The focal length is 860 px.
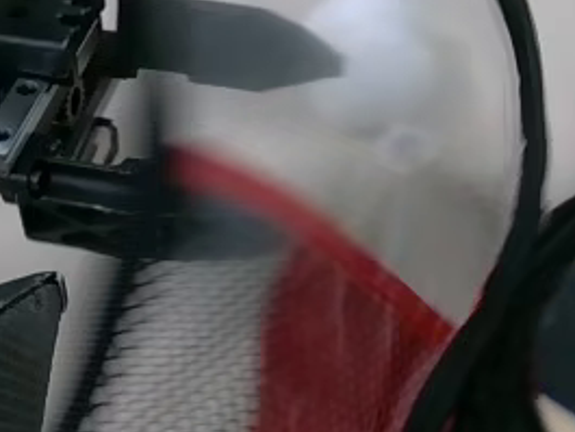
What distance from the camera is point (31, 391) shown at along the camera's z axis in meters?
0.091

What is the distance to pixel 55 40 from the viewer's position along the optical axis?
0.756ft

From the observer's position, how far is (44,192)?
232 millimetres

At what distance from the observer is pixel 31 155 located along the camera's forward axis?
226 millimetres

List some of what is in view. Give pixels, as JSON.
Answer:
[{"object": "lid", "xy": [283, 354]}, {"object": "small white ball", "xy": [365, 35]}]

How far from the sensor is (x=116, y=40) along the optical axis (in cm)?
25.9

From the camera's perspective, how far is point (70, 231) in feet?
0.798
